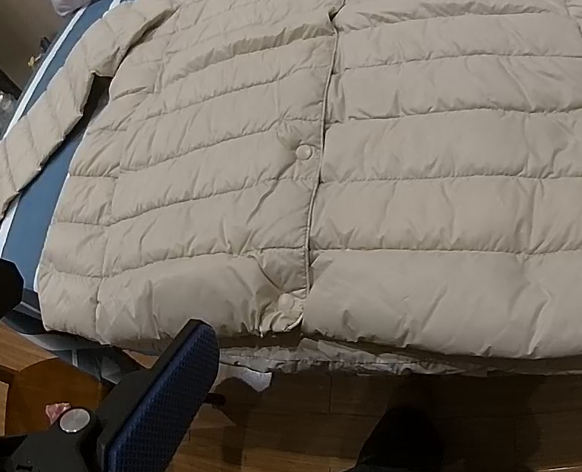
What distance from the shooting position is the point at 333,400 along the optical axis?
1021mm

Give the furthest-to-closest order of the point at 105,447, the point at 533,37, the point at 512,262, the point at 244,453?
the point at 244,453 > the point at 533,37 > the point at 512,262 > the point at 105,447

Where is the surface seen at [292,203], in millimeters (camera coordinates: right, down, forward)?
(1, -20, 287)

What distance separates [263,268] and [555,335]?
170mm

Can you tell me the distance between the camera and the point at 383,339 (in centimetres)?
23.5

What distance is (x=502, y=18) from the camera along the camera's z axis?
0.270 meters

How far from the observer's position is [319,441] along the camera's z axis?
3.259 feet

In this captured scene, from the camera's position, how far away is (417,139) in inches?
10.30

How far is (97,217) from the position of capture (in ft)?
1.262

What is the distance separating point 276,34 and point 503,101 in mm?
198

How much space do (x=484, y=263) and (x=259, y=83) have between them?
0.220 metres

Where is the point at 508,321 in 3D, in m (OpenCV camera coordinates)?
(0.108, 0.046, 0.210)

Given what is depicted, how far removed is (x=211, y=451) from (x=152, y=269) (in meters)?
0.945

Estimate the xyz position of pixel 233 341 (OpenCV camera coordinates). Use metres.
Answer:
(-0.039, 0.068, 0.292)

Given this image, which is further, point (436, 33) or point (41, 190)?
point (41, 190)

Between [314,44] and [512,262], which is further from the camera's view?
[314,44]

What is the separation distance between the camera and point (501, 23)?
26.8 centimetres

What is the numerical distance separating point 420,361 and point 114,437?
193mm

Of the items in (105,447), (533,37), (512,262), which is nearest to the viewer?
(105,447)

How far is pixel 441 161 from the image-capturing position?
0.831 feet

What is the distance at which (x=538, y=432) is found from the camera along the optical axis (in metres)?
0.807

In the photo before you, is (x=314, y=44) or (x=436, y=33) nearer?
(x=436, y=33)

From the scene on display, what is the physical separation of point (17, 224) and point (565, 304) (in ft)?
1.817
